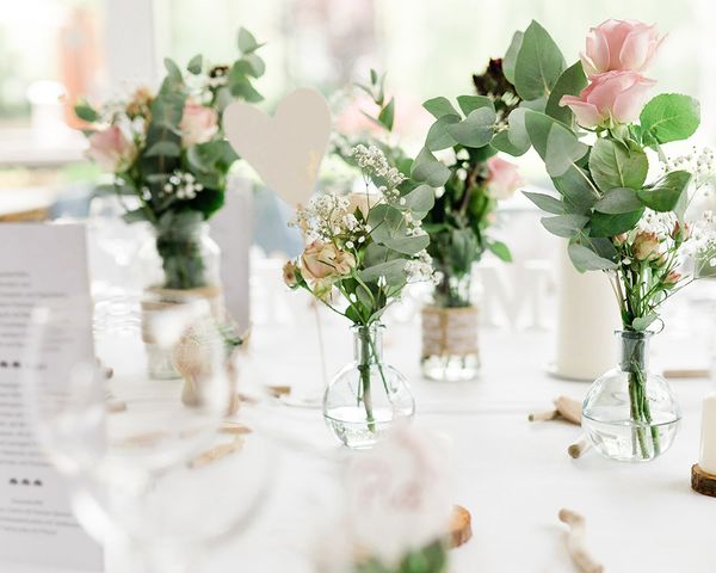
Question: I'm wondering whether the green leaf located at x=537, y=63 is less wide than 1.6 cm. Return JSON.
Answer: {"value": false}

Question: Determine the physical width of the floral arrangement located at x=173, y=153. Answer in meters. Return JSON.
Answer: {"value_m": 0.145}

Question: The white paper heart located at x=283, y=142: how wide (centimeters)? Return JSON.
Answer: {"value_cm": 9.3}

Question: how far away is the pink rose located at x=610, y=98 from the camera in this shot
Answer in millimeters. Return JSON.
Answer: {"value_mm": 958}

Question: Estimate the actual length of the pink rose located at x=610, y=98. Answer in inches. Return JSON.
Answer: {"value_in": 2.7}

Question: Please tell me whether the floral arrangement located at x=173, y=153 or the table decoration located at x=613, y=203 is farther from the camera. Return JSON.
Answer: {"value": "floral arrangement"}

